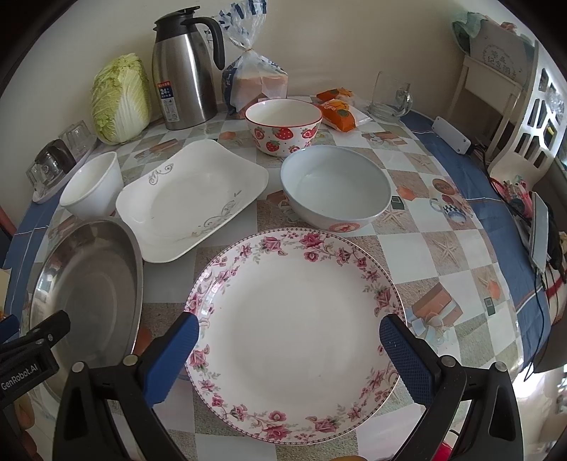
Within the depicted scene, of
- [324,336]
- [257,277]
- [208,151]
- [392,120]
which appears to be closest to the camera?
[324,336]

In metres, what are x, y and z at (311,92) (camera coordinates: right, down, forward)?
(0.063, -0.415, 0.460)

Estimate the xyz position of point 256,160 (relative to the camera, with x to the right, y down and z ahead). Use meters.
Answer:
(-0.046, -0.131, 0.296)

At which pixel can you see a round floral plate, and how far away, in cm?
(294, 319), 17.7 cm

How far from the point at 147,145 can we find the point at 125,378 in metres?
0.449

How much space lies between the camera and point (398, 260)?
215 mm

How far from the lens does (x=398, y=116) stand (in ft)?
1.261

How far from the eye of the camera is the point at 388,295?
0.553ft

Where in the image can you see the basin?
(85, 280)

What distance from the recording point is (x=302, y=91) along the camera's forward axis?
1.498ft

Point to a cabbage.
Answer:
(119,98)

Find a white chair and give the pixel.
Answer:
[518,161]

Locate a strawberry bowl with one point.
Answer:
(284, 126)

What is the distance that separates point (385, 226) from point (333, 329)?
0.459 feet

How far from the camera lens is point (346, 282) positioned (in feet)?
0.627

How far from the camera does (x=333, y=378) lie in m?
0.150

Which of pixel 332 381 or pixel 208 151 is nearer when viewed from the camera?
pixel 332 381

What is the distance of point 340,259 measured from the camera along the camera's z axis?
0.196m

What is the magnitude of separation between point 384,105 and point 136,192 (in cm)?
55.9

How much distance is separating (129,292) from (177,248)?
7.9cm

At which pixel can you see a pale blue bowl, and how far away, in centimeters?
(337, 188), 24.4 centimeters

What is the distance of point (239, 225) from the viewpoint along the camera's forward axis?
23.2 centimetres

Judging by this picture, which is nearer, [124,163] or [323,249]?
[323,249]
